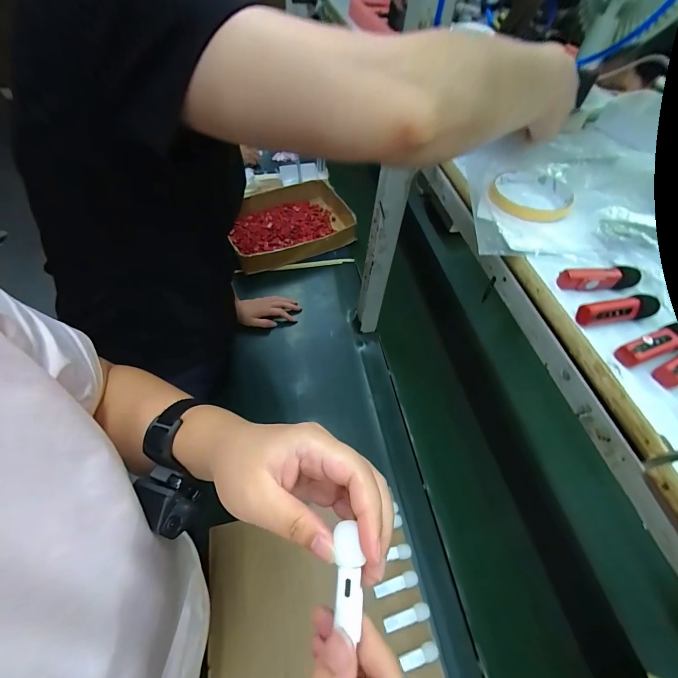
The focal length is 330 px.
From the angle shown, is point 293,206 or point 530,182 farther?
point 293,206

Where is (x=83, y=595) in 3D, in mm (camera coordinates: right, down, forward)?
(-146, 147, 190)

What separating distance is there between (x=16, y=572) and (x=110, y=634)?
0.073 metres

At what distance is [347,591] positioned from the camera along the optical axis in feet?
0.559

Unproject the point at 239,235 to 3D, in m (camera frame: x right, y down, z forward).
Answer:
(-0.282, -0.294, 0.948)

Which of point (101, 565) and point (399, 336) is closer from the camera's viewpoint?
point (101, 565)

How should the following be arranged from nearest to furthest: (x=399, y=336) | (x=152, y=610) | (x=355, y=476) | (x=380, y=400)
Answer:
(x=355, y=476)
(x=152, y=610)
(x=380, y=400)
(x=399, y=336)

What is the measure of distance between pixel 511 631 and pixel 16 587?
2.768 feet

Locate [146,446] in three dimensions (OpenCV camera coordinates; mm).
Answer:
(-156, 87, 270)

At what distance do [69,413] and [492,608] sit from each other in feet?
2.808

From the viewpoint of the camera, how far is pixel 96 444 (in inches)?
8.54

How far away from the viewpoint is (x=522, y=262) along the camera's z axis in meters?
0.296

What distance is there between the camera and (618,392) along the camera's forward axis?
0.226 metres

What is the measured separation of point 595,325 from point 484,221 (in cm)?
14.3

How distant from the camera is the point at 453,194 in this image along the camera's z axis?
1.298 feet

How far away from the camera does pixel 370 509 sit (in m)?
0.176

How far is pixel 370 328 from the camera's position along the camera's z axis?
2.524ft

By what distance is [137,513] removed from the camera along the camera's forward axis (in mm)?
233

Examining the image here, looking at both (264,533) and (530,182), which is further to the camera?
(264,533)

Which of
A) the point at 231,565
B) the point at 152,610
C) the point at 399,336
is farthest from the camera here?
the point at 399,336

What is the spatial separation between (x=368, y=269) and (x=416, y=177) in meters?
0.209

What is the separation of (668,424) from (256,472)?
26.3 cm

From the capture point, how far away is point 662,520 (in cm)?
21.4
